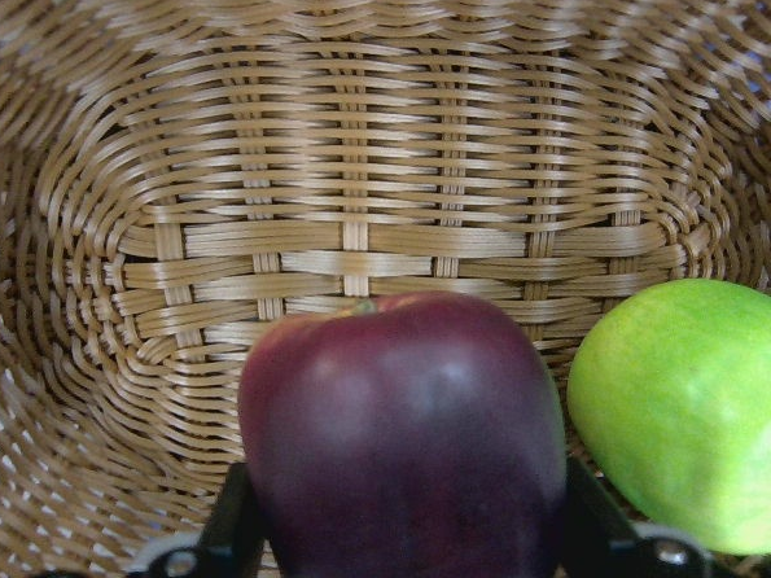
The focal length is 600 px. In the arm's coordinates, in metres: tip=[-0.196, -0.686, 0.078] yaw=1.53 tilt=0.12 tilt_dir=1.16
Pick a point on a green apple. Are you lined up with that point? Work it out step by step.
Green apple: at (669, 390)
Going straight down, the gripper lands at: (404, 485)
Offset right in the picture ≈ 0.080 m
Offset up in the picture ≈ 0.018 m
Picture right, in the arm's axes = (cos(yaw), sin(yaw)) = (cos(1.53), sin(1.53)) = (0.041, 0.999)
Picture up, in the arm's axes = (-sin(yaw), cos(yaw)) = (-0.999, 0.041)
Move = offset right × picture right + offset up × picture up = 0.080 × (0.041, 0.999) + 0.018 × (-0.999, 0.041) = (-0.015, 0.081) m
New position = tip + move = (-0.196, -0.686) + (-0.015, 0.081) = (-0.211, -0.605) m
Distance to move = √((-0.015)² + 0.081²) = 0.082 m
Lined up (within 0.02 m)? 0.082 ≥ 0.02, so no
